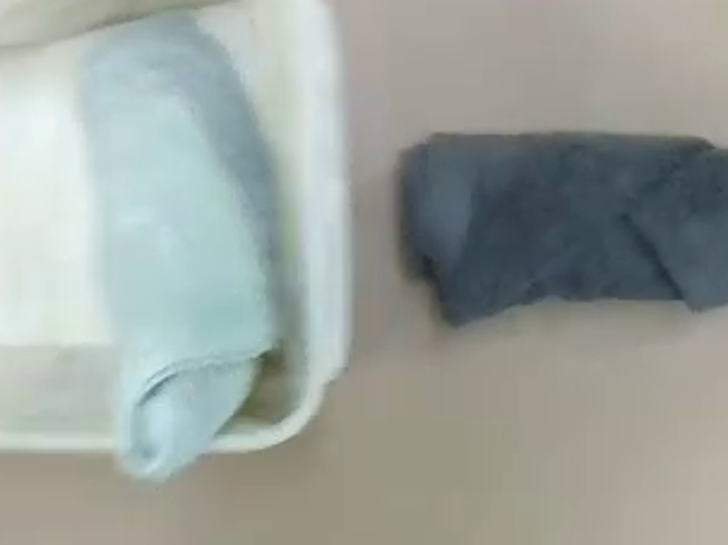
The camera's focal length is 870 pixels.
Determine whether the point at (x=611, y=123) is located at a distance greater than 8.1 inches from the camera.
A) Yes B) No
A)
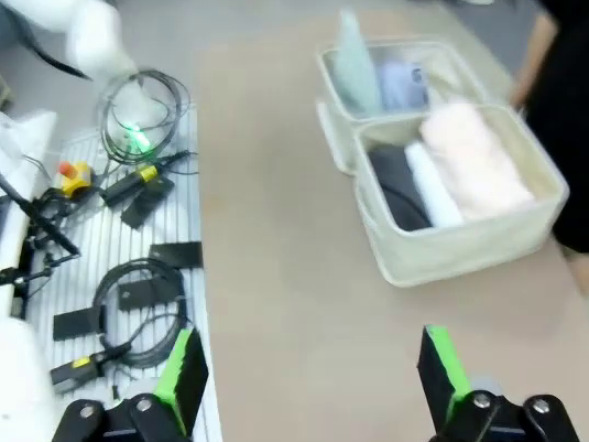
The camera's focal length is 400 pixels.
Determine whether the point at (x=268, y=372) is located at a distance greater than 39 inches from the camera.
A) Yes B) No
B)
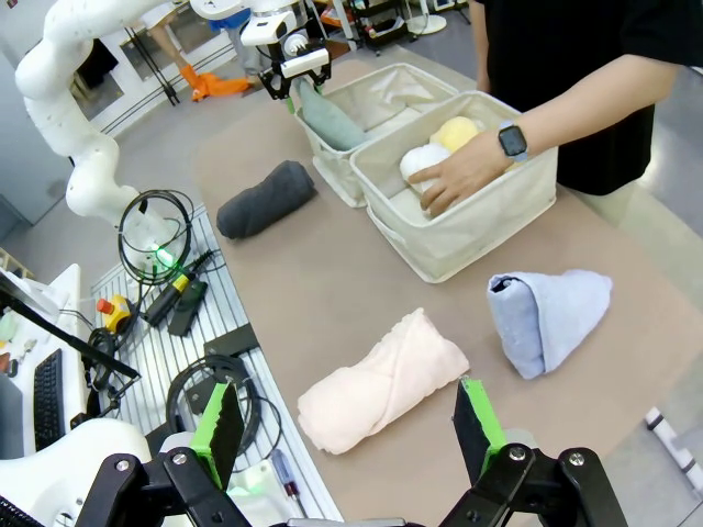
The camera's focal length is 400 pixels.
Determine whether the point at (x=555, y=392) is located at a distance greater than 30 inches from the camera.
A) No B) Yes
A)
